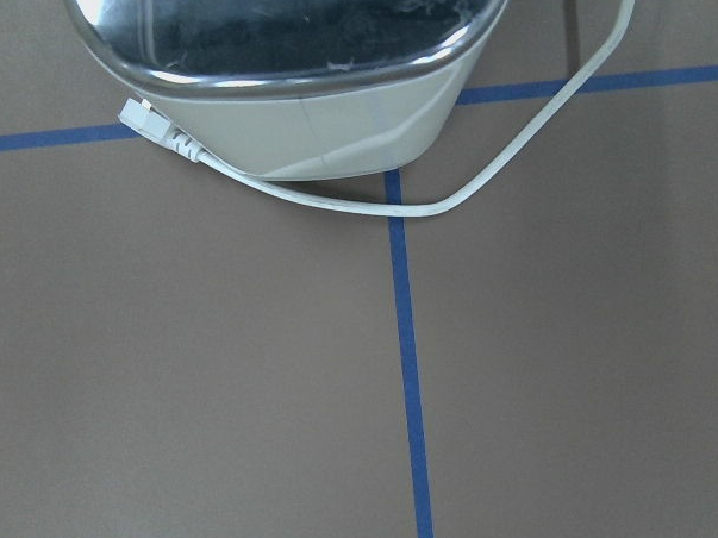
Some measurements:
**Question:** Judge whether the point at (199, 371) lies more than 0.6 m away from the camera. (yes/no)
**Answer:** no

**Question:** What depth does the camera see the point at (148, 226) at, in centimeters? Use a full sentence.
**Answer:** The depth of the point at (148, 226) is 36.1 cm.

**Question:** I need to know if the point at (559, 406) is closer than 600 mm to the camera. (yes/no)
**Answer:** yes

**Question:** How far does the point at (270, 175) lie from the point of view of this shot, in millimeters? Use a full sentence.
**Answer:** The range from the camera to the point at (270, 175) is 321 mm.

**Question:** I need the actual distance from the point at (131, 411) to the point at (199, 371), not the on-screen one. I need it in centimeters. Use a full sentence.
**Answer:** Measured in 3D, the distance from the point at (131, 411) to the point at (199, 371) is 5.1 cm.

